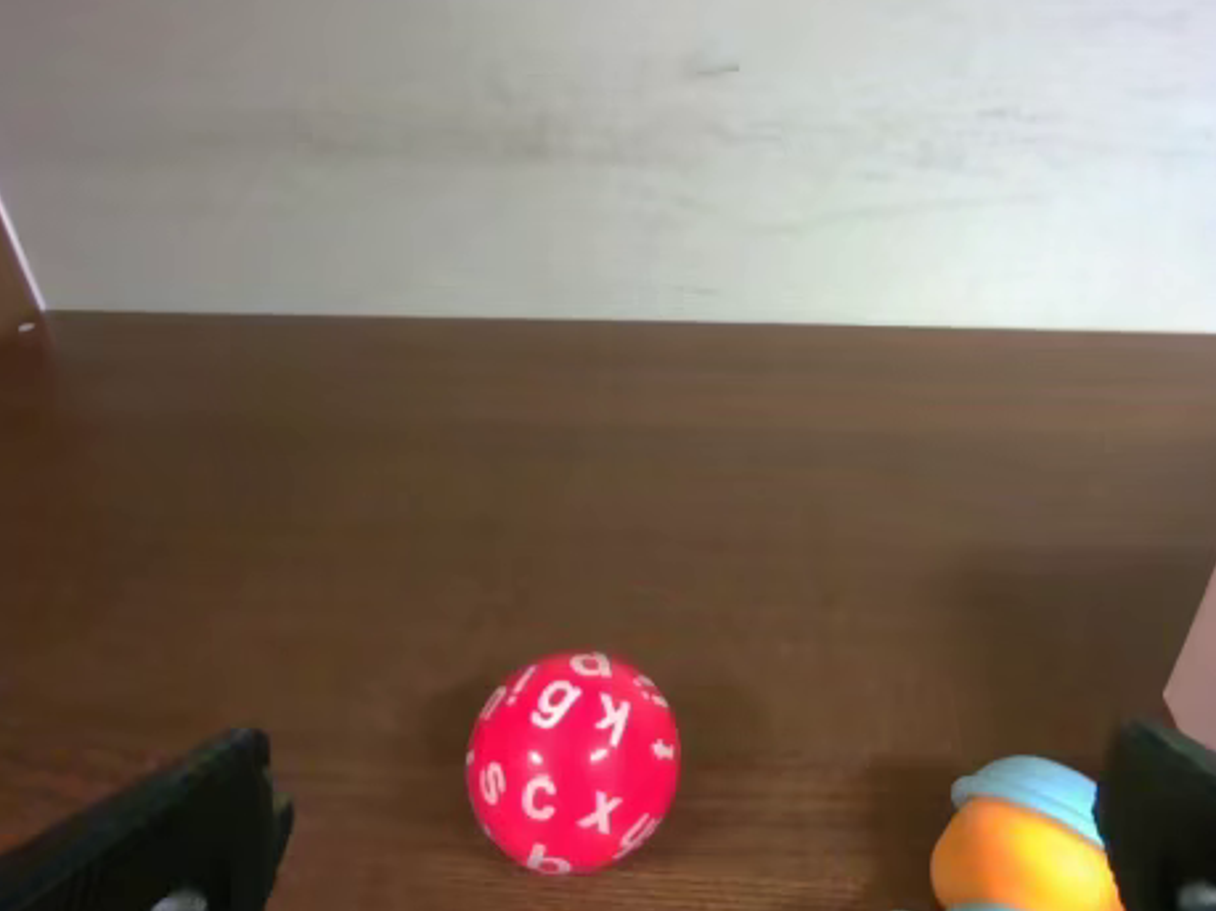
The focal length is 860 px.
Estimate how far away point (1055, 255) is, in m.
0.585
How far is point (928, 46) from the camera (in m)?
0.527
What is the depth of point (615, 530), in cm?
41.2
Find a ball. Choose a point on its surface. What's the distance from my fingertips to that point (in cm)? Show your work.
Where the fingertips would meet: at (692, 770), depth: about 9.5 cm
Ball: at (576, 737), depth: about 23.9 cm
Ahead = object depth - fingertip depth = 23.9 - 9.5 = 14.4 cm
Right of the fingertips: about -3.4 cm
Down from the fingertips: about 4.2 cm
Distance = sqrt(ahead^2 + right^2 + down^2) = sqrt(14.4^2 + (-3.4)^2 + 4.2^2) = 15.4 cm
